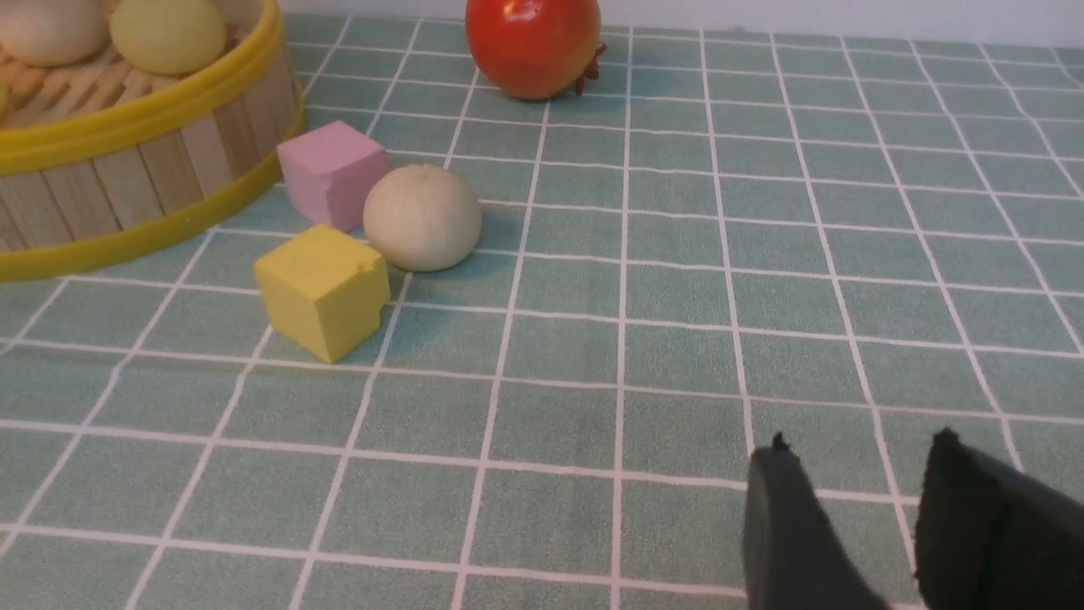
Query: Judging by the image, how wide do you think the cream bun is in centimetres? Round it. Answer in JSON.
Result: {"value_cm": 5}
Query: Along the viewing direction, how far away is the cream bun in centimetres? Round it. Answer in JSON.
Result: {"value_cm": 33}
